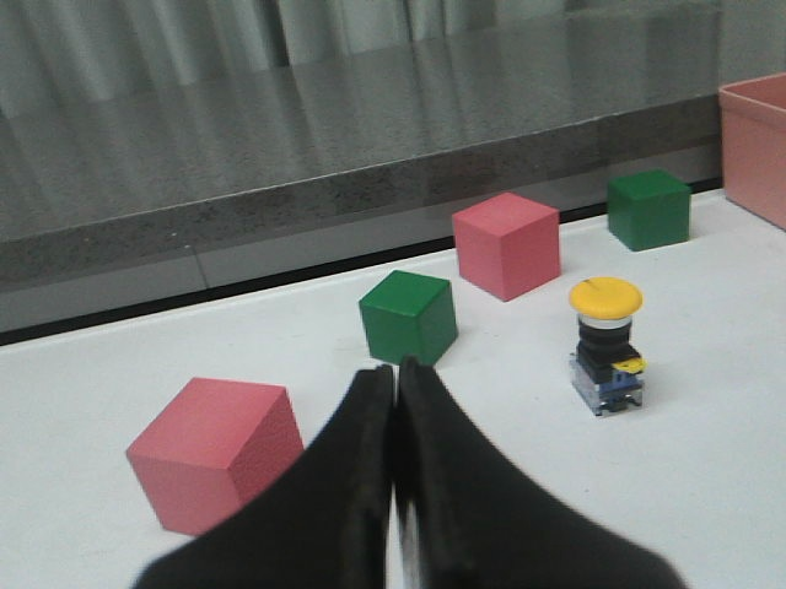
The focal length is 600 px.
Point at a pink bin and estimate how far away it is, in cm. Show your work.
Position in the image: (752, 103)
Edge pixels: (752, 80), (752, 211)
Apparent size = 211 - 80 = 131 px
True size ≈ 11.2 cm
Distance = focal length * true size / apparent size = 600 * 11.2 / 131 = 51.3 cm
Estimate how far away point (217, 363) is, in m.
0.463
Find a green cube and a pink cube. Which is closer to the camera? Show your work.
Green cube: pixel (408, 313), depth ≈ 39.1 cm
Pink cube: pixel (225, 438), depth ≈ 30.1 cm
Depths: 30.1 < 39.1
Closer to the camera: pink cube
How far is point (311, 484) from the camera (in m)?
0.075
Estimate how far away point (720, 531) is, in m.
0.278
